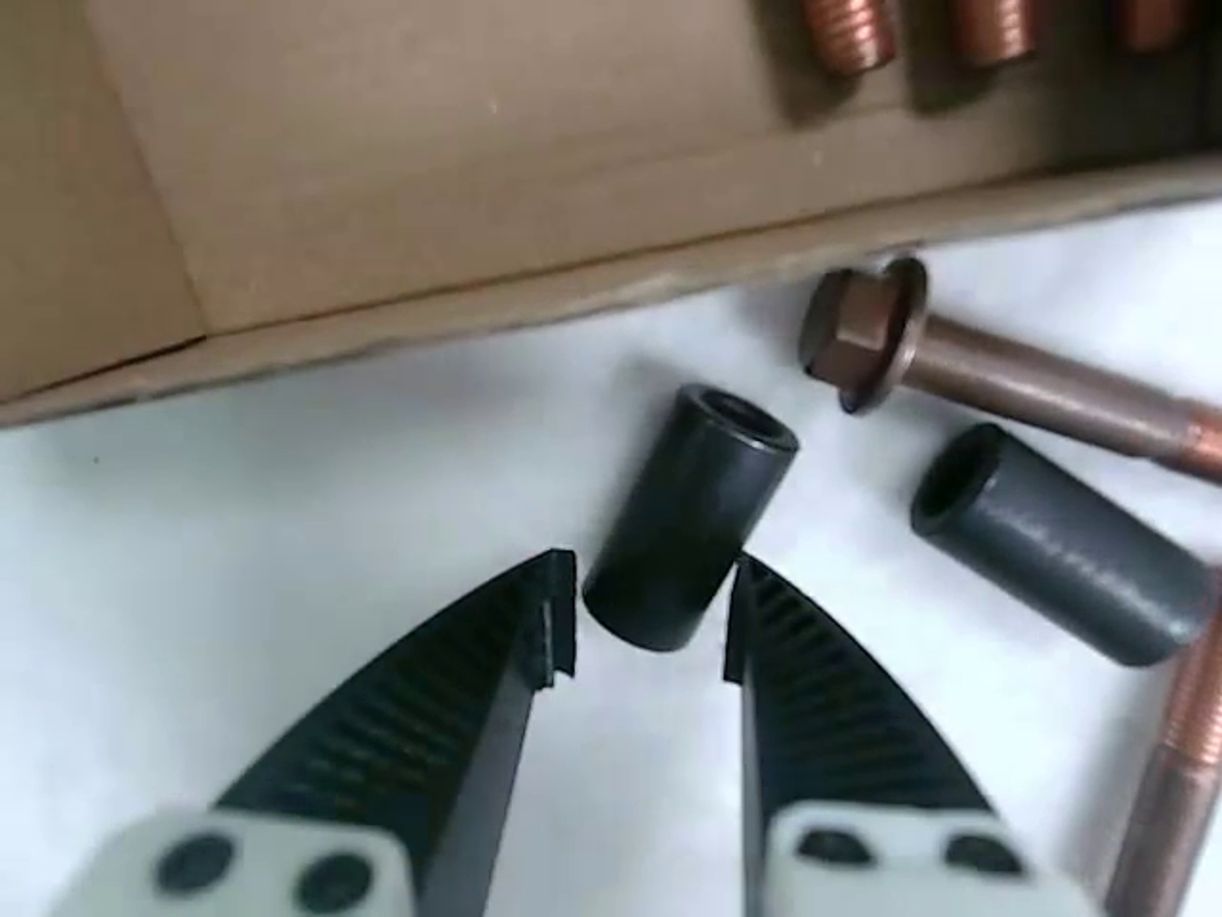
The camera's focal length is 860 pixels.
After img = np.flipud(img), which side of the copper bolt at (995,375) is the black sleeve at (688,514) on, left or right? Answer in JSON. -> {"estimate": "left"}
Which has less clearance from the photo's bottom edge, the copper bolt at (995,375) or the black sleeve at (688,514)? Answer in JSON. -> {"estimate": "the black sleeve"}
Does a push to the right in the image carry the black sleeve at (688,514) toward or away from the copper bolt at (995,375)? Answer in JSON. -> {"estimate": "toward"}
